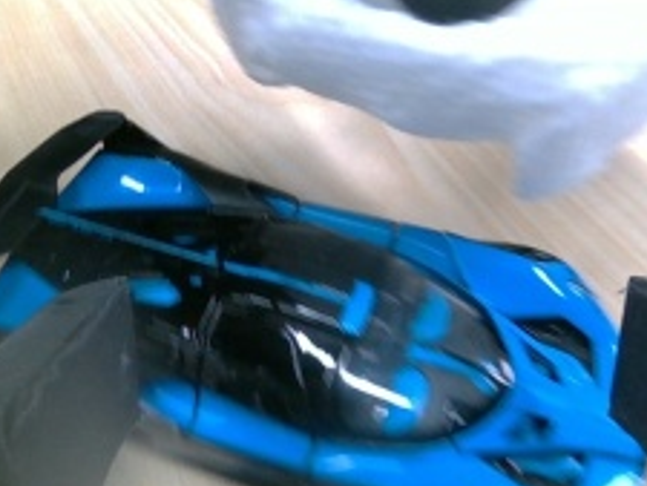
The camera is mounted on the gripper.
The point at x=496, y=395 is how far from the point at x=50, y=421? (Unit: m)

0.084 m

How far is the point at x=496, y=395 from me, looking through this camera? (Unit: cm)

12.1 cm

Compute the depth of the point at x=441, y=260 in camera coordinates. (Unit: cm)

13.9 cm

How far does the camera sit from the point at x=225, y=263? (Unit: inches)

5.0 in

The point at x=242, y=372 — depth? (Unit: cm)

11.8 cm

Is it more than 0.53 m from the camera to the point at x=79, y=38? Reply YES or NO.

NO

